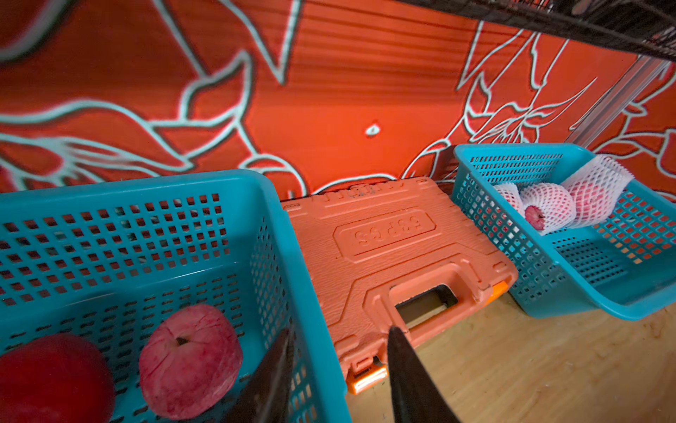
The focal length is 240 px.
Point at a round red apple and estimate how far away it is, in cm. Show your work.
Pixel: (191, 354)
Endpoints: (161, 323), (215, 403)
Span in pixels = √((215 − 161)² + (403 − 323)²) = 97 px
Actual span ≈ 6.7 cm
Depth = focal length × actual span ÷ span in pixels = 240 × 6.7 ÷ 97 = 16.6 cm
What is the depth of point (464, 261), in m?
0.283
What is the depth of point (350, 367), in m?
0.195
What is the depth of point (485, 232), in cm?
33.8
